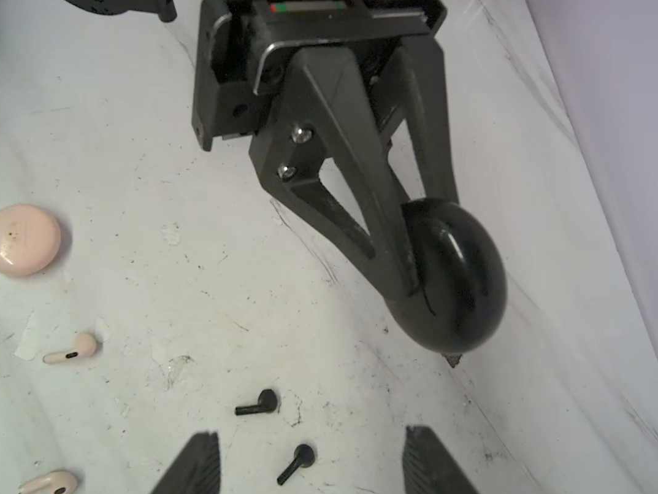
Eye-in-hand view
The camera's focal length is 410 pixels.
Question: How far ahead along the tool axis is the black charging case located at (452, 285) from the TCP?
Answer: 0.041 m.

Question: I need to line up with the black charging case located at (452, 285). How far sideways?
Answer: 0.043 m right.

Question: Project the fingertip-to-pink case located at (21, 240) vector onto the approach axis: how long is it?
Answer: 0.191 m.

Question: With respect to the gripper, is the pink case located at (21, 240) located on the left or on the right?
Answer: Left.

